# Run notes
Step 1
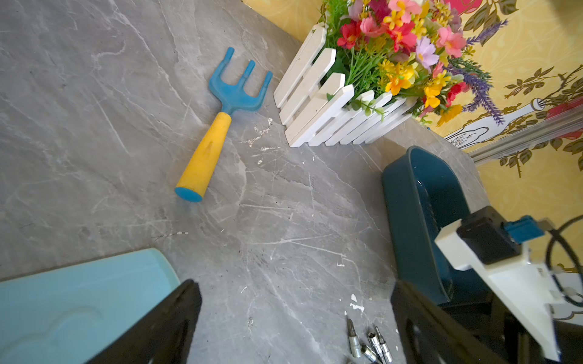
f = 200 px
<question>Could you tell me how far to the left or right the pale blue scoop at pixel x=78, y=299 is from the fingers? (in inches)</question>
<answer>left: 5.9 inches</answer>
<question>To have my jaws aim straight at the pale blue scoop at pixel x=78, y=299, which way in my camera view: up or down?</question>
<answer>down</answer>
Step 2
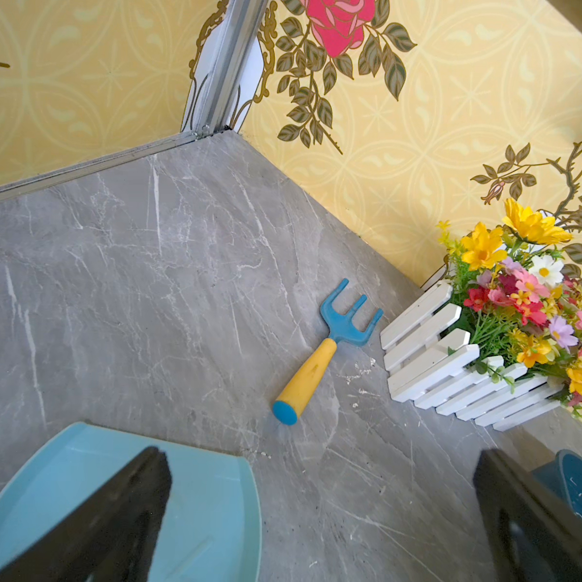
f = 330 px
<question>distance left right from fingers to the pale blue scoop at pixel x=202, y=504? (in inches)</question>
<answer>left: 3.1 inches</answer>
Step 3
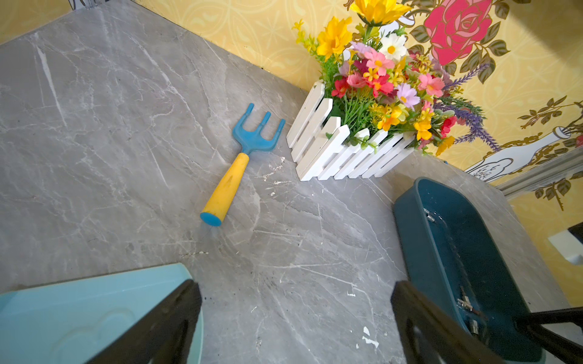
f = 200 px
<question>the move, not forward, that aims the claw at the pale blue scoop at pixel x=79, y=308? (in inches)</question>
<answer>left: 6.7 inches, down: 2.9 inches</answer>
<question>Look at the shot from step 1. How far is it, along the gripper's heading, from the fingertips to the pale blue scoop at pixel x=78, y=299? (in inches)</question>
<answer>1.1 inches</answer>
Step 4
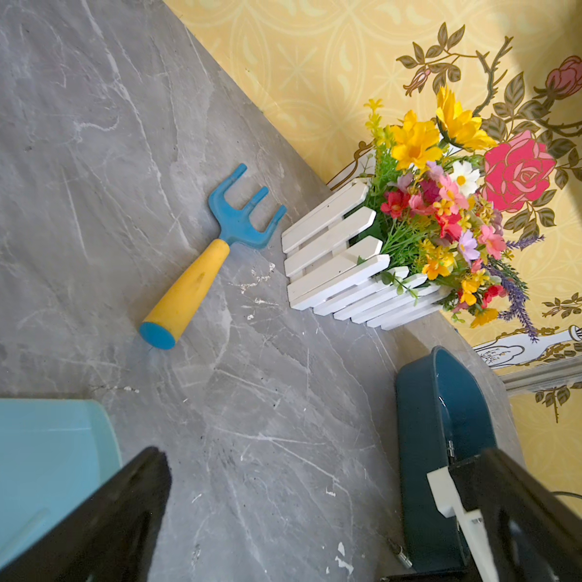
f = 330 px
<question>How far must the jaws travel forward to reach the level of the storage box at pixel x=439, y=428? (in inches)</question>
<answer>7.2 inches</answer>
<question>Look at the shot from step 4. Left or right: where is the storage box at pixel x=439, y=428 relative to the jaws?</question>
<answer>right</answer>
